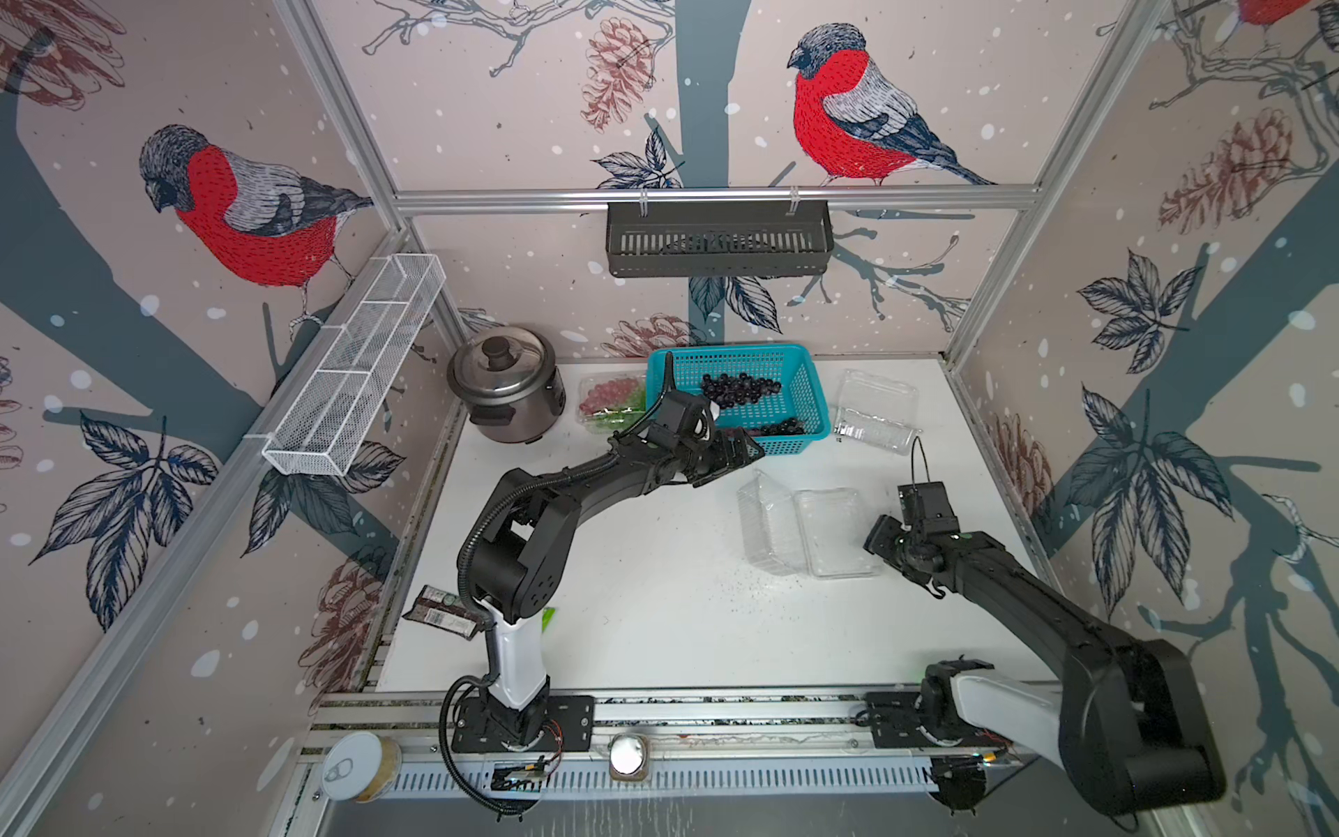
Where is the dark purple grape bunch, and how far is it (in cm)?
(726, 391), 112.9 cm
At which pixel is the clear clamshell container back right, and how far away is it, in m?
(877, 412), 1.134 m
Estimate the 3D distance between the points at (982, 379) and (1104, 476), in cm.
40.2
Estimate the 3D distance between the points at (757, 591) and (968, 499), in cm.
46.5
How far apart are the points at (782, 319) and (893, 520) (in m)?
0.558
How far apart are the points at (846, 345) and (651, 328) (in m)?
0.484
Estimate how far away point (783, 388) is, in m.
1.168
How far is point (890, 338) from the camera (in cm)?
122.3
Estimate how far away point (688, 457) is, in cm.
79.5
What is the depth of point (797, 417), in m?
1.095
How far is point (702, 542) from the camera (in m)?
0.938
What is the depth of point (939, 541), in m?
0.648
